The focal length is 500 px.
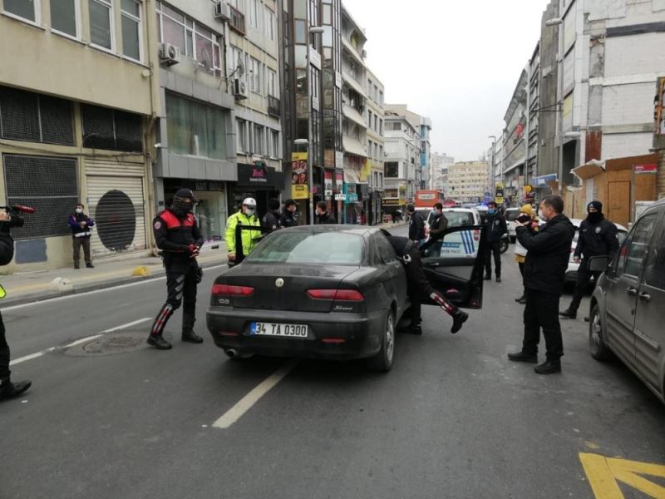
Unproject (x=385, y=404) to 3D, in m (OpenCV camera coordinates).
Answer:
(0.45, 1.31, 4.23)

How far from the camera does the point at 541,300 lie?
16.8 feet

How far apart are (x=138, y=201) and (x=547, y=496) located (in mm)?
17675

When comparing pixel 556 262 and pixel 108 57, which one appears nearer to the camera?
pixel 556 262

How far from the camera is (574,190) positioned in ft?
87.1

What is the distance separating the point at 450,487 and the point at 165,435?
6.62 ft

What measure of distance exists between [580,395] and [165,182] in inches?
738

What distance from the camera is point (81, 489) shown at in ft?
9.64

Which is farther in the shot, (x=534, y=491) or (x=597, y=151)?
(x=597, y=151)

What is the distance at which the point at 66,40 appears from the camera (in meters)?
14.4

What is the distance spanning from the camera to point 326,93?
38.4 meters

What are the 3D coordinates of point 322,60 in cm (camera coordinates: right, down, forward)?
(-78, -1427, 3775)

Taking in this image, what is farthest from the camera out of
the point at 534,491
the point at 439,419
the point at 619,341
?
the point at 619,341

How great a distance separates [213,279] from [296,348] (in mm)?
8684

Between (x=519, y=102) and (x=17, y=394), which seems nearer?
(x=17, y=394)

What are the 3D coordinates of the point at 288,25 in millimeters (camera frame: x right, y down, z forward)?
(-2840, -14578, 32562)

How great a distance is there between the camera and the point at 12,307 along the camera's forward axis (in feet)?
30.5

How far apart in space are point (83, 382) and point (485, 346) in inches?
177

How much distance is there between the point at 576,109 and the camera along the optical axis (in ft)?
94.2

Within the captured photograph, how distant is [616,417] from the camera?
159 inches

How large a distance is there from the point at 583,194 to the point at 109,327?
22738 mm

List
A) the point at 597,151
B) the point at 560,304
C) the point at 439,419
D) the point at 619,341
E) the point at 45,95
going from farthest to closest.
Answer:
1. the point at 597,151
2. the point at 45,95
3. the point at 560,304
4. the point at 619,341
5. the point at 439,419

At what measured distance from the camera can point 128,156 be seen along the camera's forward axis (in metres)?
17.6
